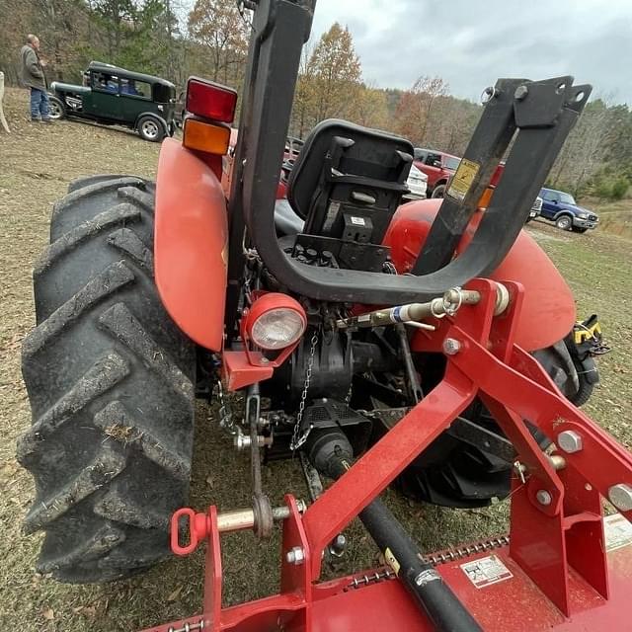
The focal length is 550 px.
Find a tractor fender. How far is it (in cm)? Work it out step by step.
Location: (192, 243)
Endpoints: (176, 140), (203, 346)
Apparent span = sqrt((203 - 176)**2 + (346 - 140)**2) = 208 px
True span ~ 57.3 cm
Distance from the camera = focal length * true span / apparent span = 550 * 57.3 / 208 = 151.5 cm
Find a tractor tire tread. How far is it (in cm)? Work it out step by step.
Location: (106, 390)
Endpoints: (103, 177), (106, 580)
Apparent span = sqrt((106 - 103)**2 + (580 - 177)**2) = 403 px
True span ~ 104.0 cm
Distance from the camera = focal length * true span / apparent span = 550 * 104.0 / 403 = 141.9 cm
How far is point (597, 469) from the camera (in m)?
1.24
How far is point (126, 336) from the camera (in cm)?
140.7
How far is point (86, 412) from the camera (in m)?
1.36
